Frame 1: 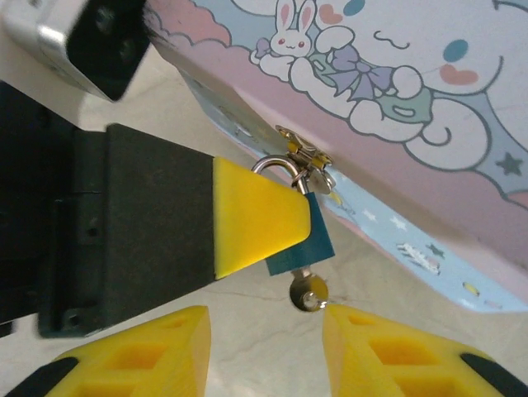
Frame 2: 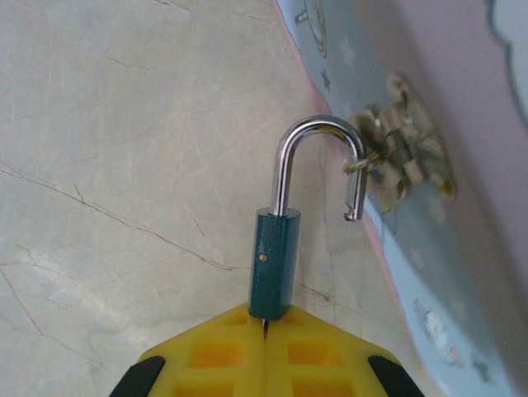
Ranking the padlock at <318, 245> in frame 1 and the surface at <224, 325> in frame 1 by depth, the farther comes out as the surface at <224, 325> in frame 1.
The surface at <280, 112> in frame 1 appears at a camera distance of 10 cm.
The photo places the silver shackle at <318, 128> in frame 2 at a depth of 8 cm.
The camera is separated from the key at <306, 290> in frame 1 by 11 cm.
